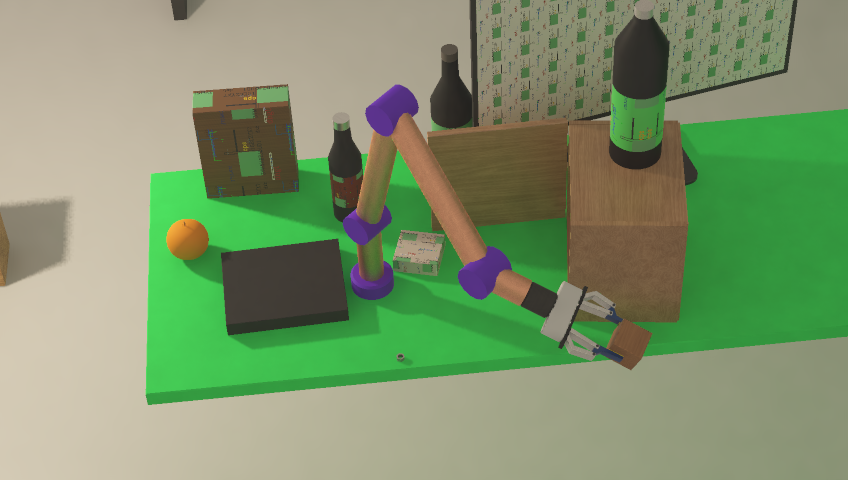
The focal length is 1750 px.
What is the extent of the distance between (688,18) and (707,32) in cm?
5.8

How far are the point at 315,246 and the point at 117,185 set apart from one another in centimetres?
137.0

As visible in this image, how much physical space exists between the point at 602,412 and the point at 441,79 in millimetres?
1017

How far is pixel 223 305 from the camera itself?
3076 mm

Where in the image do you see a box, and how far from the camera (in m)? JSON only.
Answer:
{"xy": [246, 141], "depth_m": 3.171}

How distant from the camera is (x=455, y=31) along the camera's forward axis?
4740 millimetres

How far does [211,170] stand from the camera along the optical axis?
3216 mm

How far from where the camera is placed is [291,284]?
10.060 feet

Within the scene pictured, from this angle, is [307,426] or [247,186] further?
[307,426]

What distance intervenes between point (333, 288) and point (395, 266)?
4.91 inches

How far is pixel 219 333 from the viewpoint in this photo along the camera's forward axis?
3.03m

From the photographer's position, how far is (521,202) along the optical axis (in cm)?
315.2

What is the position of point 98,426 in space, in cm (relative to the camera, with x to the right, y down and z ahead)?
(-71.1, 40.7, 383.2)

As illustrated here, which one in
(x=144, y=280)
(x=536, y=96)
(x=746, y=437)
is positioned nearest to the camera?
(x=536, y=96)

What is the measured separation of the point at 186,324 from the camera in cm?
304.8

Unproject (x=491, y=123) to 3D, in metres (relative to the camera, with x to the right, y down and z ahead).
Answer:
(0.119, -0.205, 3.092)

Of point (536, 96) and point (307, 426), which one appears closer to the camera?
point (536, 96)

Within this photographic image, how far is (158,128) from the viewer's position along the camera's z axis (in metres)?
4.51
